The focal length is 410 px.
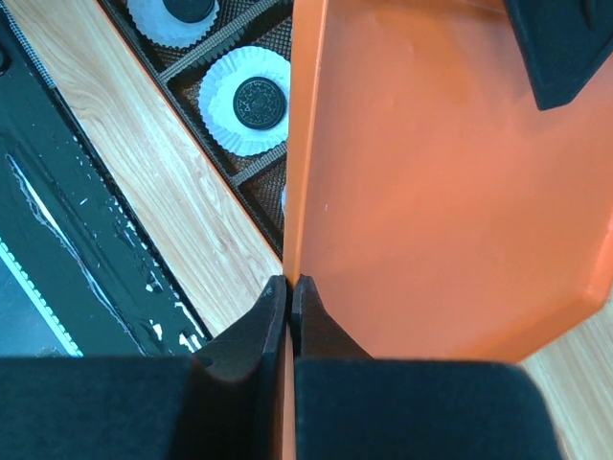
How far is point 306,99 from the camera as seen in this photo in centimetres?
12.2

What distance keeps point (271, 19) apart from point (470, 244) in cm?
26.3

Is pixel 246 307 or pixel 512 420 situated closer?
pixel 512 420

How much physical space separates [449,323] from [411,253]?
0.06 m

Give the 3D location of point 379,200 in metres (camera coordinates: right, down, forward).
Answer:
(0.030, -0.012, 0.166)

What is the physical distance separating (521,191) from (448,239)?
6.1 centimetres

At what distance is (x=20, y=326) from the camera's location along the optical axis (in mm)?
415

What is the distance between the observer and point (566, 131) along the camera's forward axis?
234mm

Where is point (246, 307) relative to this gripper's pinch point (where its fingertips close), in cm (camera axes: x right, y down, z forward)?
(-5.5, 5.9, 26.6)

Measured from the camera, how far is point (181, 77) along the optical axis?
348mm

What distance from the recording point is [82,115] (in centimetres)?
38.8

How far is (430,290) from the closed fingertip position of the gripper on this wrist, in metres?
0.08

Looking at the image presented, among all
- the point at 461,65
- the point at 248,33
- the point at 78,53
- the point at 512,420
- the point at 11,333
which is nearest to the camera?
the point at 512,420

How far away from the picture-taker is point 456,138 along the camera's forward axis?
181mm

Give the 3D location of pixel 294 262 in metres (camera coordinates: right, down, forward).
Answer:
(-0.004, 0.011, 0.139)

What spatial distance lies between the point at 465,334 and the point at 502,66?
0.14 meters

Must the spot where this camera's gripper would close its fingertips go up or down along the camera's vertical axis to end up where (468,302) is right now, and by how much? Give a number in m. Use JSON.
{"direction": "down", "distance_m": 0.020}

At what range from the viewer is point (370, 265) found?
17.2 centimetres

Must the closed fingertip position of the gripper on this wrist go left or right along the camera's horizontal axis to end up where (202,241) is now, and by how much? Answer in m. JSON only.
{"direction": "left", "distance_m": 0.097}

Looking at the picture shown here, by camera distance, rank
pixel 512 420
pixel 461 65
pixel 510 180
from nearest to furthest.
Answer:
1. pixel 512 420
2. pixel 461 65
3. pixel 510 180

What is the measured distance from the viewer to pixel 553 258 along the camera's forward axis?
0.859 feet

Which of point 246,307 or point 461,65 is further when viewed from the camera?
point 246,307

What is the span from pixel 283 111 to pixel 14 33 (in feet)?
0.85

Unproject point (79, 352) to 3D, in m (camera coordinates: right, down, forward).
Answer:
(-0.230, 0.124, 0.419)

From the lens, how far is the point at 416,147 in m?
0.17

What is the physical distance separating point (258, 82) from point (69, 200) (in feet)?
0.71

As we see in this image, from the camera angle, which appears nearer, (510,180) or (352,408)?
(352,408)
